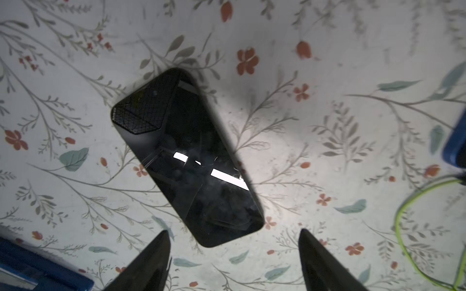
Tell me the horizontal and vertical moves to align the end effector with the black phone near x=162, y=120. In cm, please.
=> 5.2 to the left / 4.9 up
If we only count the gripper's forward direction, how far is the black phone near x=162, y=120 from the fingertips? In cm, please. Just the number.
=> 5.4
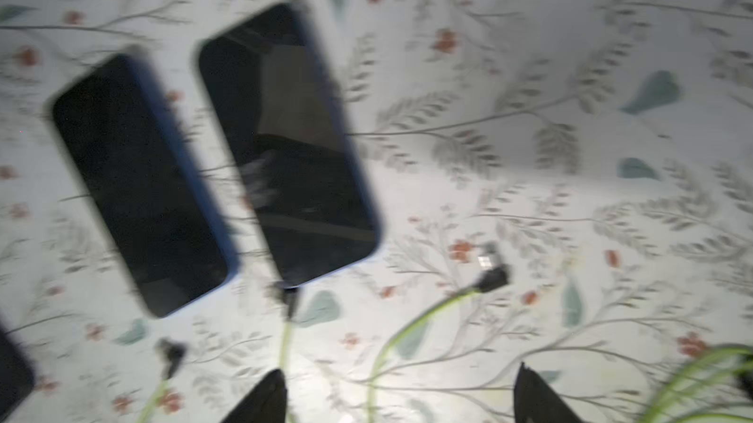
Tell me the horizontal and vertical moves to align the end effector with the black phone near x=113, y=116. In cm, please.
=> 18.4 to the left / 4.8 up
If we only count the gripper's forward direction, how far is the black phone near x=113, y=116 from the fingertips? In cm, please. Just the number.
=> 13.6
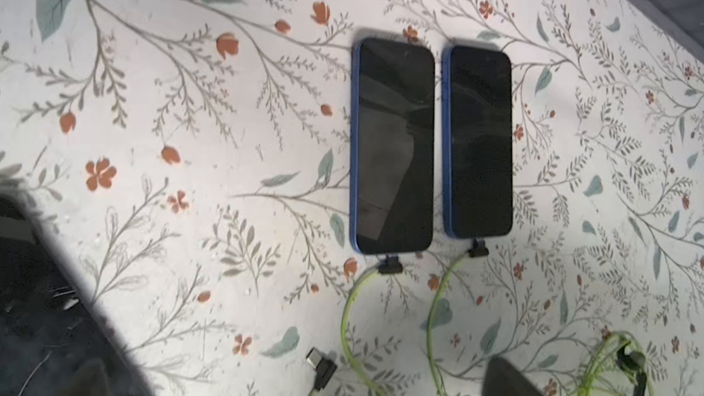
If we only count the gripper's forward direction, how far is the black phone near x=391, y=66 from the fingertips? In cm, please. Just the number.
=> 24.0
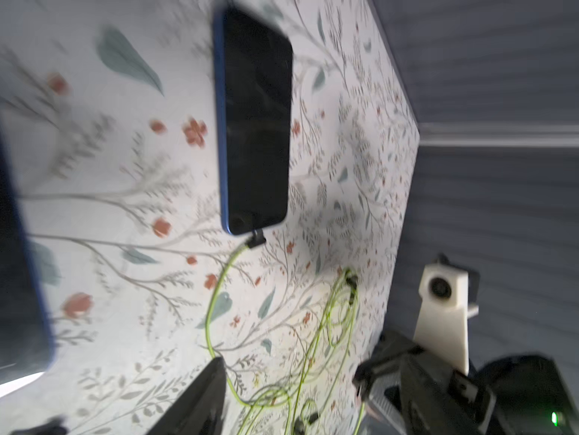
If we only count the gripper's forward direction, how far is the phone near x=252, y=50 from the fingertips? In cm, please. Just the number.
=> 14.4
